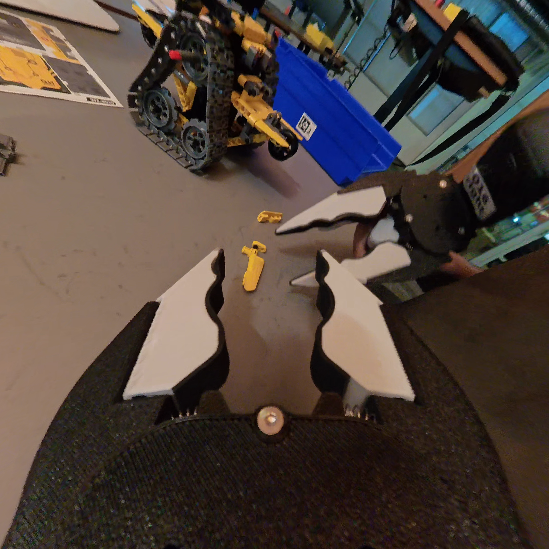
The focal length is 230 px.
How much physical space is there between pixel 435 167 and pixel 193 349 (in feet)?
17.26

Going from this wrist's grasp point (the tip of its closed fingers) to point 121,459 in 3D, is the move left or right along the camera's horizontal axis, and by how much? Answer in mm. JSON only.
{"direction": "left", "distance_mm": 31}

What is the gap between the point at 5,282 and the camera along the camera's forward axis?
12.0 centimetres

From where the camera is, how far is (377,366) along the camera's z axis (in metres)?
0.07

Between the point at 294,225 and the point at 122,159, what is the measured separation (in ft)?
0.54

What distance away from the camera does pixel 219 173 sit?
27.6 cm

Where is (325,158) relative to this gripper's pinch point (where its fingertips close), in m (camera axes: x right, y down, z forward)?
(0.104, -0.219, 0.312)

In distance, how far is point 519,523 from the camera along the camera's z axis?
0.431ft

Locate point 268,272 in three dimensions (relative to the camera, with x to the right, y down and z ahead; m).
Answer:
(-0.006, -0.002, 0.229)

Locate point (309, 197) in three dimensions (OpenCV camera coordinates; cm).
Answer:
(5.6, -12.4, 37.2)

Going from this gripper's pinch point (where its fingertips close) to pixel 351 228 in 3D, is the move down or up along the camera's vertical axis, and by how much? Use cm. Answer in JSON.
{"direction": "up", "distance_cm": 6.4}

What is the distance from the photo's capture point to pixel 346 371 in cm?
6.7

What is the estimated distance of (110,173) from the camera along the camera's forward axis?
0.19 metres

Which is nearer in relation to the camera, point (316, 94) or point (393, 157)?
point (316, 94)

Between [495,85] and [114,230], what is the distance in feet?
5.99

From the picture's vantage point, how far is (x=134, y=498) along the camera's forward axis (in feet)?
0.14

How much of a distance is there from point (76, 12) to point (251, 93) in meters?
0.28

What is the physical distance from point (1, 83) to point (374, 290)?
411 mm

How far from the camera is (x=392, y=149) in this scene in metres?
0.55

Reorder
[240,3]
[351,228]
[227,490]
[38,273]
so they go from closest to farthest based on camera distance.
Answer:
[227,490]
[38,273]
[351,228]
[240,3]

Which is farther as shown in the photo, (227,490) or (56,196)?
(56,196)

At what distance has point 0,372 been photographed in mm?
103

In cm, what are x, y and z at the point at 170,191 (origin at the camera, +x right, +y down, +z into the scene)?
(-9.8, -7.9, 21.8)

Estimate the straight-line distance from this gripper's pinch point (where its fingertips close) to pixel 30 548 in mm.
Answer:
135

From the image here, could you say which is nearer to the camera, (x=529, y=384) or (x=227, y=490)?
(x=227, y=490)

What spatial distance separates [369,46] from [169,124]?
6894 millimetres

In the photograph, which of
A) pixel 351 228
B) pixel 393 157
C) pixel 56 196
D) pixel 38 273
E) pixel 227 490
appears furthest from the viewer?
pixel 393 157
